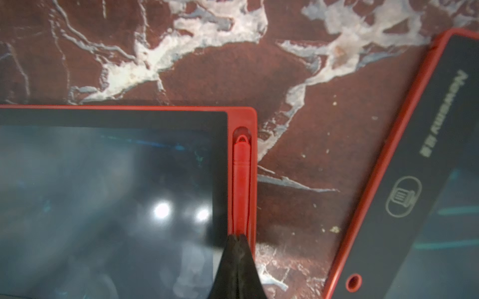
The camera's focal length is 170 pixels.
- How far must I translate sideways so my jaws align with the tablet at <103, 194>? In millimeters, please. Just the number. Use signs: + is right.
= -82
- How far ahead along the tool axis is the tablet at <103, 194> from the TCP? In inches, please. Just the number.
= 0.7
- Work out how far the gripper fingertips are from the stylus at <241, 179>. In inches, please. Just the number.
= 1.4
